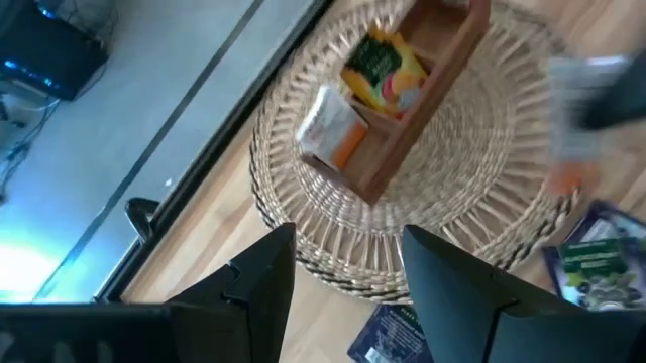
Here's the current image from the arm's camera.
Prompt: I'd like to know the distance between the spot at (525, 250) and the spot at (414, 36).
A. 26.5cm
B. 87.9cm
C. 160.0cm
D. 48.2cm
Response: A. 26.5cm

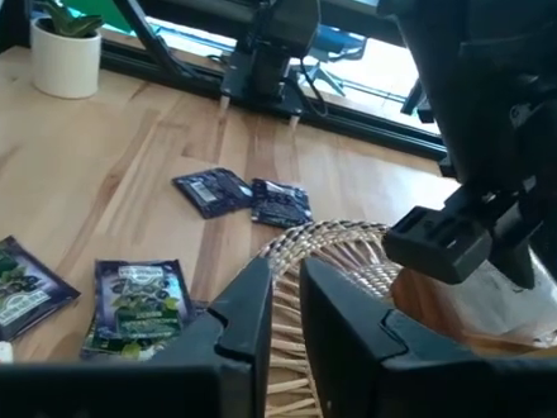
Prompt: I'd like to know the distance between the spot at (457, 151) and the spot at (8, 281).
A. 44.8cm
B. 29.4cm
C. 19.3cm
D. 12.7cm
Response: B. 29.4cm

